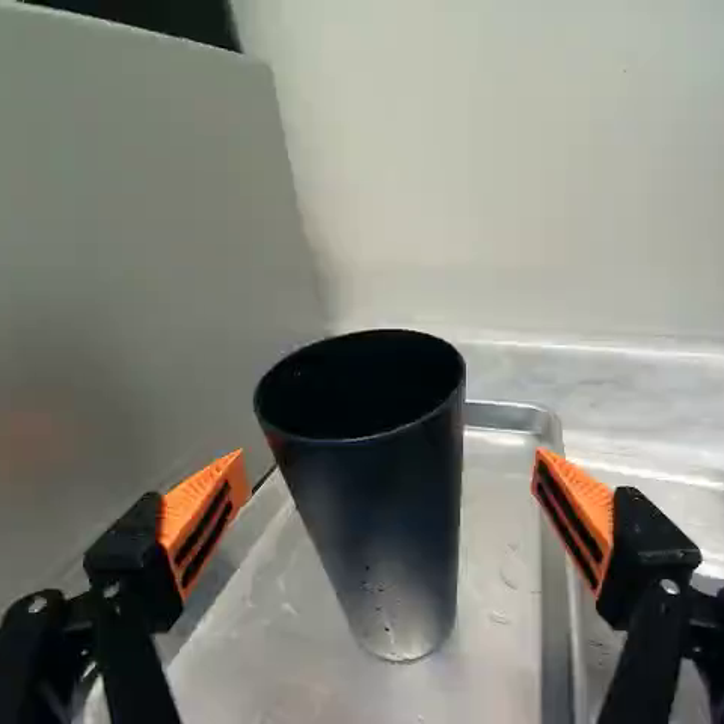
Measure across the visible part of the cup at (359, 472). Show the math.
Physical span ≈ 17.1 cm
Opposite edges: (359, 332), (359, 643)
Span in pixels = 643 - 332 = 311 px
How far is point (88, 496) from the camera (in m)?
0.181
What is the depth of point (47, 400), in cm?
16.1
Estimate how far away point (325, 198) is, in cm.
36.8
